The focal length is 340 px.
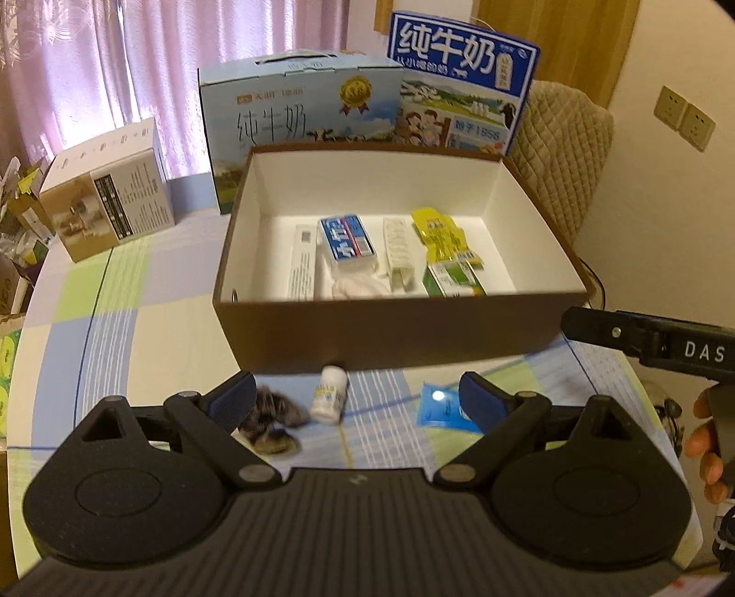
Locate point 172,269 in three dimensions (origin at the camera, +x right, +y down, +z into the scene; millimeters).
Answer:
(-256, -32, 418)

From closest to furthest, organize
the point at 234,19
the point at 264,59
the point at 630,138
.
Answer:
the point at 264,59 → the point at 630,138 → the point at 234,19

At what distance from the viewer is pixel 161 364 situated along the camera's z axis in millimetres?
331

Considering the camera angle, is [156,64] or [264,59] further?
[156,64]

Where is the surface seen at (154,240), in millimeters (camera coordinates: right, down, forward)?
(-311, -79, 450)

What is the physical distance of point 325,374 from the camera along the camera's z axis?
322 millimetres

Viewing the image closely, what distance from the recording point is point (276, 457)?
0.943ft

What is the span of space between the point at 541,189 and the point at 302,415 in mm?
766

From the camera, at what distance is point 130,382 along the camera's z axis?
311mm

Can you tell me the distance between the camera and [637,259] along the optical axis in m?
0.728

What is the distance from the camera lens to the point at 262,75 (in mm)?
354

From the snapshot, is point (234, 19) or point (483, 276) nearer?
point (483, 276)

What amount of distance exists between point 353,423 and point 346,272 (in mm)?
184

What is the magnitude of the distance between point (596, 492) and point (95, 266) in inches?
22.75

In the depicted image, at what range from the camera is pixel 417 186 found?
0.478m

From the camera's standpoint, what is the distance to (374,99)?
1.451ft

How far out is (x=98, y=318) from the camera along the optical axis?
35.3 cm

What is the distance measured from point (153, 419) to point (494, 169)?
0.510m

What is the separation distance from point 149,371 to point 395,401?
0.895 feet

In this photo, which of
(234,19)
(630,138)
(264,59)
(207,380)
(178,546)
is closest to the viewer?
(178,546)

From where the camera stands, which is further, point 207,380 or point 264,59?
point 264,59

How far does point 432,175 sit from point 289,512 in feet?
1.567

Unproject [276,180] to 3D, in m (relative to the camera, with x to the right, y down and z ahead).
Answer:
(-0.114, -0.153, 0.442)
